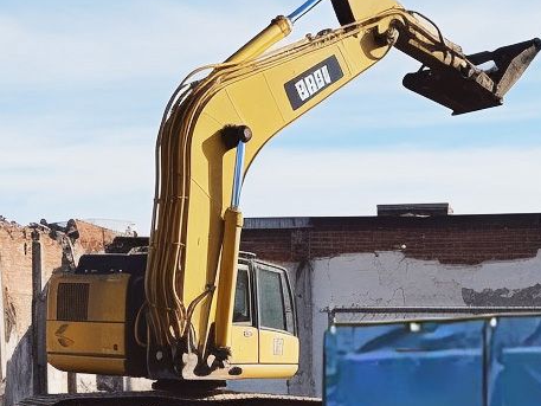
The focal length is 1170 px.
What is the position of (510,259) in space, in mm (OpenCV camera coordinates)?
(4967, 1175, 24171)

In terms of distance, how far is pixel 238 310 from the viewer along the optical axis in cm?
1388

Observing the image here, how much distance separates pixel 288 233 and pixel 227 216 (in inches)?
480

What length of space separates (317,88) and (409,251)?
10953 millimetres

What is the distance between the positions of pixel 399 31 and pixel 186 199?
417 cm

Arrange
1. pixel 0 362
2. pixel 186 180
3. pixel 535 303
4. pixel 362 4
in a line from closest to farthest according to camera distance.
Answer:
1. pixel 186 180
2. pixel 362 4
3. pixel 0 362
4. pixel 535 303

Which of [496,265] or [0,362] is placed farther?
[496,265]

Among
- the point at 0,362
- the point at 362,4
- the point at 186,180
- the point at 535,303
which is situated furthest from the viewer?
the point at 535,303

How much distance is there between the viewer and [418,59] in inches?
608

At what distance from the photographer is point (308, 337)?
24.5 metres

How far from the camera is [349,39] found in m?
14.5

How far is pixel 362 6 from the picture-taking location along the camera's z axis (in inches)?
577

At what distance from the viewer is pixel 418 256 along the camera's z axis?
24443 mm

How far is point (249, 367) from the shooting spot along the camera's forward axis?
1365cm

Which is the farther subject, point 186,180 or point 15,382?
point 15,382

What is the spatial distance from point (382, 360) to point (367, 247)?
17.2 m

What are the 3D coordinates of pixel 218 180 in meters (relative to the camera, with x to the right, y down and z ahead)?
(-0.57, -0.24, 12.81)

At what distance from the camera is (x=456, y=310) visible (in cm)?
826

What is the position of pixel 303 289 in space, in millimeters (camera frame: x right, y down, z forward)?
(698, 1819, 24628)

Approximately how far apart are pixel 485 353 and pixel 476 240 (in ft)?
56.3

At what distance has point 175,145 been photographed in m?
12.5

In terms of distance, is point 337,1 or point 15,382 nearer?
point 337,1

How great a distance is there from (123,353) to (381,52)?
16.4 feet
